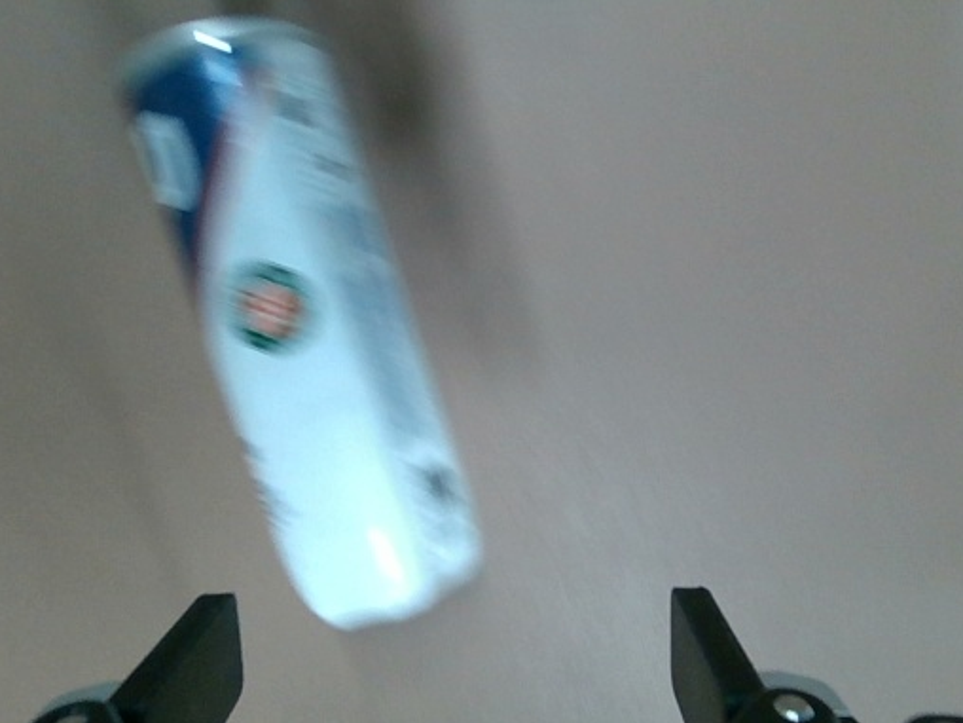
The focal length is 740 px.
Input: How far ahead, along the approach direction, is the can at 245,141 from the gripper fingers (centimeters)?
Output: 8.8 centimeters
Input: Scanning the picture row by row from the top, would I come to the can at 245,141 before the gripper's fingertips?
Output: yes
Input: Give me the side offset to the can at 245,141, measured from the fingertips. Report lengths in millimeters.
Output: left by 73 millimeters
